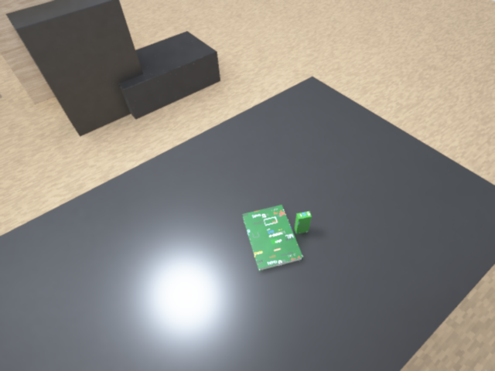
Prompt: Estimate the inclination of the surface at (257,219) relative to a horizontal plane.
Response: roughly 0°

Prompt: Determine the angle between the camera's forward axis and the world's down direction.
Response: roughly 39°

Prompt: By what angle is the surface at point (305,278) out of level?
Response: roughly 0°

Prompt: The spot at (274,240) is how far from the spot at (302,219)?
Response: roughly 11 cm

